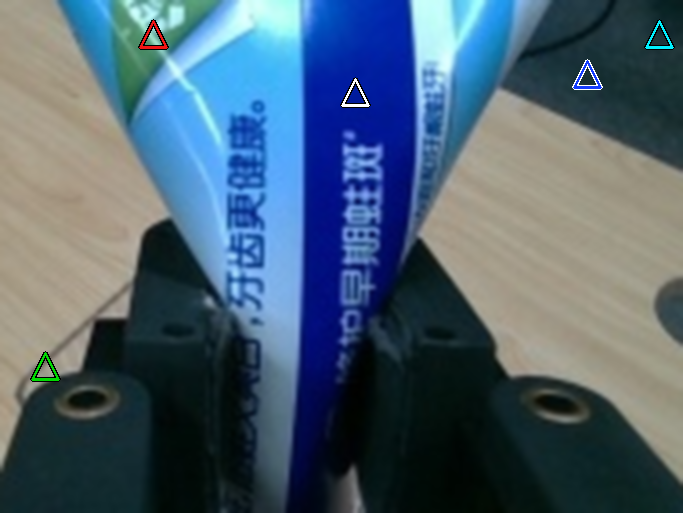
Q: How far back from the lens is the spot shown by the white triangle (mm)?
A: 73 mm.
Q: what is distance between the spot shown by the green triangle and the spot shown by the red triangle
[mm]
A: 334 mm.
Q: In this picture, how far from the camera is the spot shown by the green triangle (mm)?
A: 370 mm.
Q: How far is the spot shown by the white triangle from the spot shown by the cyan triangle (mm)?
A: 1694 mm.
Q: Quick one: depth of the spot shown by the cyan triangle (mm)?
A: 1607 mm.
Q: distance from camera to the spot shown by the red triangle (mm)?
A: 70 mm.
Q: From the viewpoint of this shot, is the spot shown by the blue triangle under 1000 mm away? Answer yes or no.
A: No.
